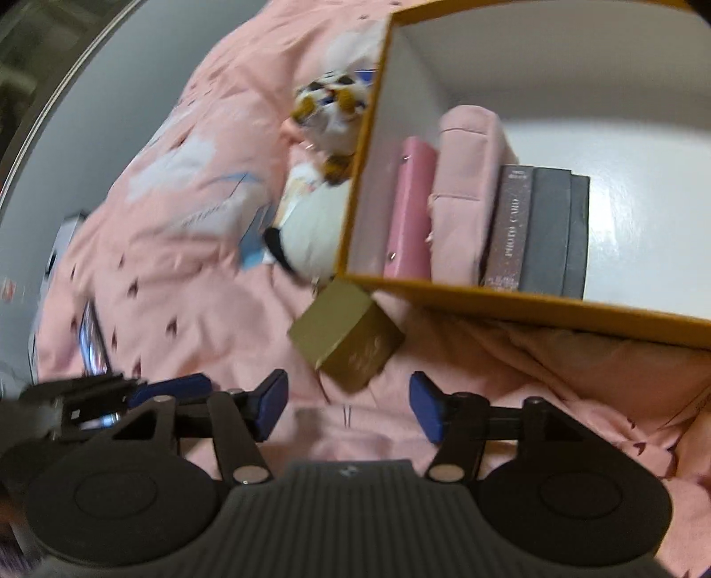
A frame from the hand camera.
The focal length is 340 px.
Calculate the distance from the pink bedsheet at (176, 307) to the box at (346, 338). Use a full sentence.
In the real scene, the pink bedsheet at (176, 307) and the box at (346, 338) are separated by 156 mm, point to point.
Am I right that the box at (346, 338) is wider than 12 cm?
nope
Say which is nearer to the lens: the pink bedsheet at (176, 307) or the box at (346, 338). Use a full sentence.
Between the pink bedsheet at (176, 307) and the box at (346, 338), the lens is nearest to the box.
